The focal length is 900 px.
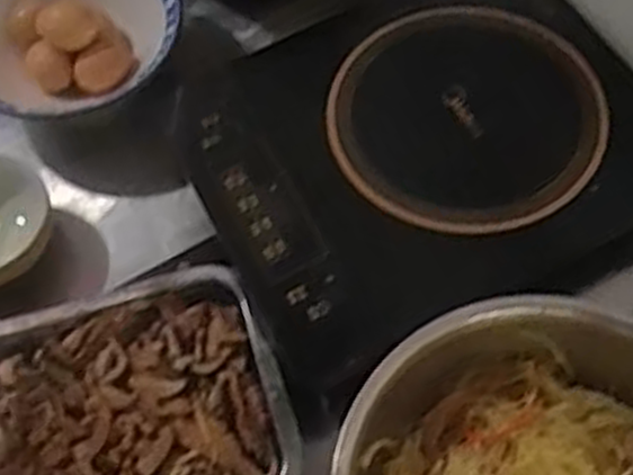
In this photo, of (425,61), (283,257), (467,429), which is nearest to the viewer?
(467,429)

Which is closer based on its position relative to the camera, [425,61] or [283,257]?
[283,257]

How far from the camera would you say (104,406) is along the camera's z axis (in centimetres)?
61.4

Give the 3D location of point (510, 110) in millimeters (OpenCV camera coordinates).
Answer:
(151, -99, 696)

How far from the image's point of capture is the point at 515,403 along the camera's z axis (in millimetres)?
600

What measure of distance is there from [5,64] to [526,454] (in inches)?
20.52

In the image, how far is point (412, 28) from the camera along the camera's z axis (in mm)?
744

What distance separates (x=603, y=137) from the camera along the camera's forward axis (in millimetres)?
678

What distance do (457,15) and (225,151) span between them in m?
0.226

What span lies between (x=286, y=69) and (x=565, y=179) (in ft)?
0.785

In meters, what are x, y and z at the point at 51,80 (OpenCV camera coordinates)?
(-0.225, -0.133, 0.752)

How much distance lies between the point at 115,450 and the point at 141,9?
386 mm

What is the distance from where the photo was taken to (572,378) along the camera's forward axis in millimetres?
617

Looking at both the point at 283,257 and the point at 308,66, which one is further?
the point at 308,66

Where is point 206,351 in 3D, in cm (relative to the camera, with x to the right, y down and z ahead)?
(-7.7, 8.0, 63.4)

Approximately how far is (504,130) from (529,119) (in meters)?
0.021

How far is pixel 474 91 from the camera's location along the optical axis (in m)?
0.707

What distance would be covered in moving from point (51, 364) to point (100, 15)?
30.7 cm

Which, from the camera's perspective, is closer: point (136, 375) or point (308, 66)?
point (136, 375)

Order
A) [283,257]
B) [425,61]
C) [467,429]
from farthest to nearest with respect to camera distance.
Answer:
1. [425,61]
2. [283,257]
3. [467,429]

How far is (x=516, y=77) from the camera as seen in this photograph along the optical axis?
2.298ft

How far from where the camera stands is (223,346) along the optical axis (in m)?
0.639

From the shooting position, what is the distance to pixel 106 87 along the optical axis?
2.476 feet
